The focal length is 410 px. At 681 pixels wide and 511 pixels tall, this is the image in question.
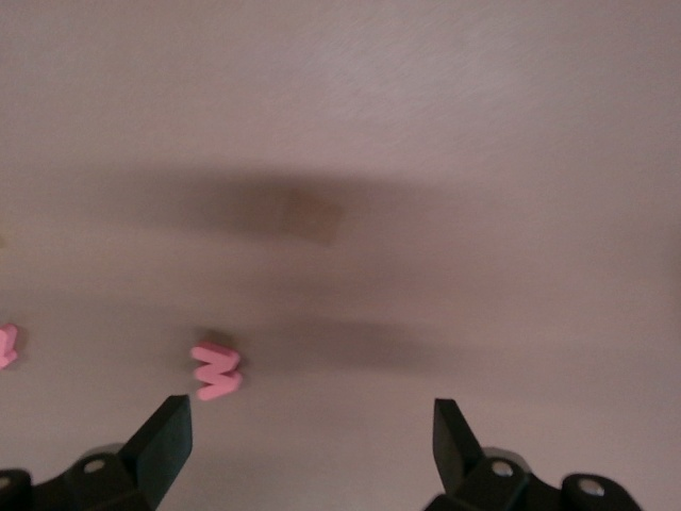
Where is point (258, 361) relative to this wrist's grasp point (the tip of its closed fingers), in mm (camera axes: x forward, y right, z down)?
(78, -39, 1)

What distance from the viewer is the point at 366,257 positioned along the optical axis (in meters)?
0.223

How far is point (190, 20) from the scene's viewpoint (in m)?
0.193

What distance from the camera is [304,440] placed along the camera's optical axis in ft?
0.840

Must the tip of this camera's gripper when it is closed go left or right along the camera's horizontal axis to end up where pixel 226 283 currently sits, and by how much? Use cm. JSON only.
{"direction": "left", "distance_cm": 5.4}

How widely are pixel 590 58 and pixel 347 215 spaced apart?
0.138 meters

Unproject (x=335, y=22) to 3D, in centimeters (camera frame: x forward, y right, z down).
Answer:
(19.2, -0.4, -11.0)

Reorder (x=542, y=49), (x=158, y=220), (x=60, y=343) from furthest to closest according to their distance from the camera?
(x=60, y=343) → (x=158, y=220) → (x=542, y=49)

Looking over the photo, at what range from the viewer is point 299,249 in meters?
0.222

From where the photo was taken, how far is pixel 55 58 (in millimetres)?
198

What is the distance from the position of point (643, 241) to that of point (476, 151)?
4.08 inches

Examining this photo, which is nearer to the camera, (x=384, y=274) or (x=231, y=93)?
(x=231, y=93)

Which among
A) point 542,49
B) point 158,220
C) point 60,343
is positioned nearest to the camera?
point 542,49

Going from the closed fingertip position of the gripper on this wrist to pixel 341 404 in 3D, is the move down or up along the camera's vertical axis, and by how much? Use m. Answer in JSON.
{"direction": "down", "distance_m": 0.029}

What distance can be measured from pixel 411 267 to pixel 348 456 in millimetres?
129

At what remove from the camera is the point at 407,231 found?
0.717ft

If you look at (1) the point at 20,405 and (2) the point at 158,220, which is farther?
(1) the point at 20,405

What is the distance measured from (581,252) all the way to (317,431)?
185 millimetres

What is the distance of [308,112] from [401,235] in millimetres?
79

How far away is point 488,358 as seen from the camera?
23.8 cm

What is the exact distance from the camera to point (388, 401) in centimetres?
24.8

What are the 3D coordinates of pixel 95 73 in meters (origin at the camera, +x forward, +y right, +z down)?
(0.200, -0.122, -0.090)

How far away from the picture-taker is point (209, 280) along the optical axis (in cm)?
22.8

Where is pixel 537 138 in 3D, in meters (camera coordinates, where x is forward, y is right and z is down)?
(0.204, 0.097, -0.059)

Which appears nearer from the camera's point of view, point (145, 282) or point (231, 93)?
point (231, 93)

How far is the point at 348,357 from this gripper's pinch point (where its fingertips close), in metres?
0.077

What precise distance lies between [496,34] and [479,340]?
0.519ft
